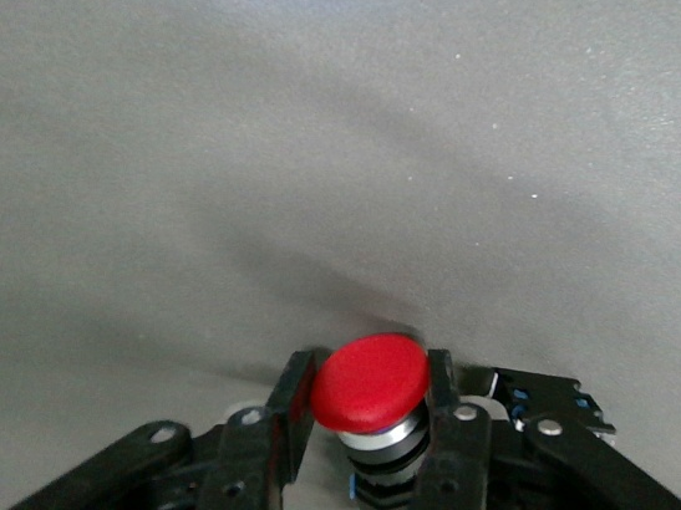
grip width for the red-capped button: 1.3 inches.
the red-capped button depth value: 5.4 inches.
